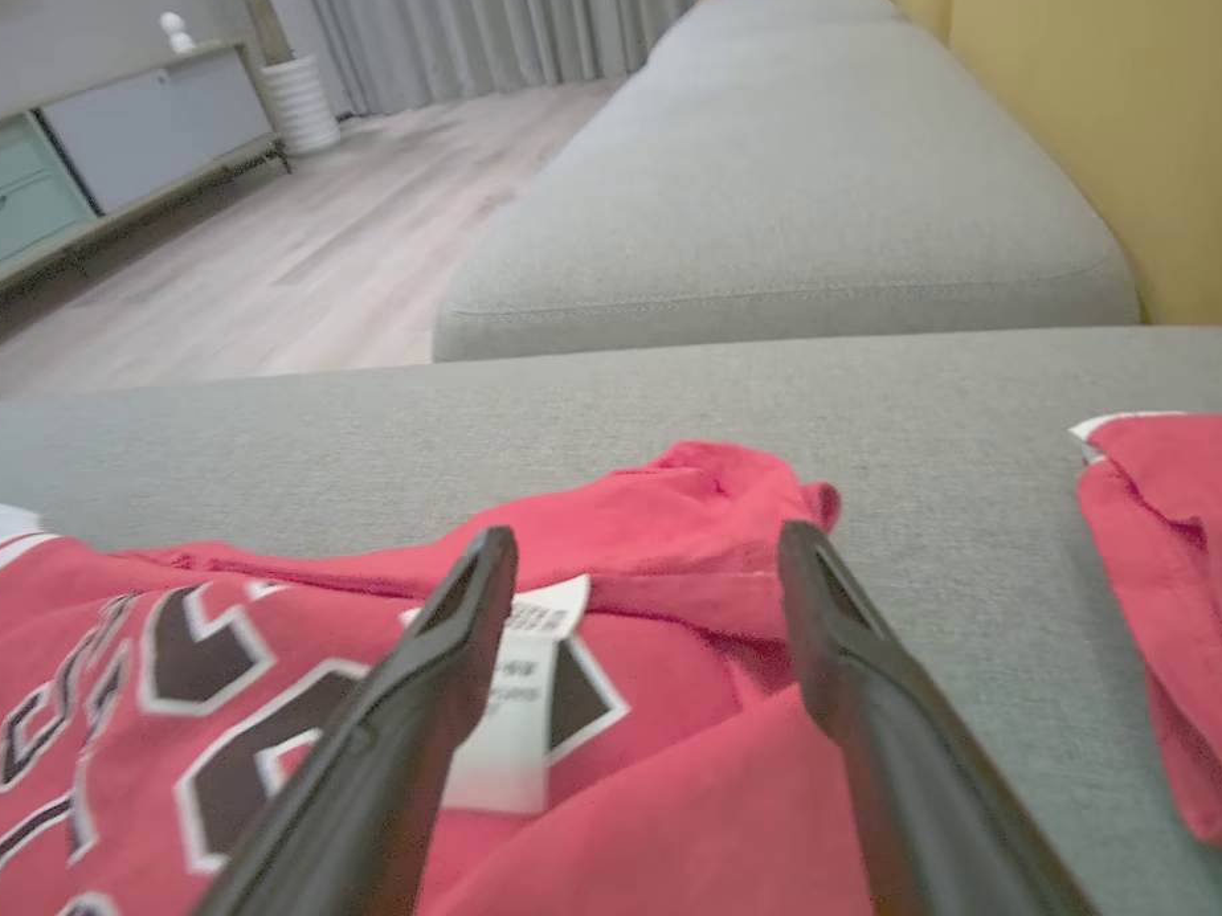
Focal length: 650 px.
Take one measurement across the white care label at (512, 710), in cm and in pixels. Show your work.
Actual size ≈ 4.5 cm
Opposite edges: (493, 810), (536, 591)
Apparent size = √((536 − 493)² + (810 − 591)²) = 223 px
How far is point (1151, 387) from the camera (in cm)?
26.5
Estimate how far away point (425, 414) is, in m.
0.323
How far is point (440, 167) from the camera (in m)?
2.260
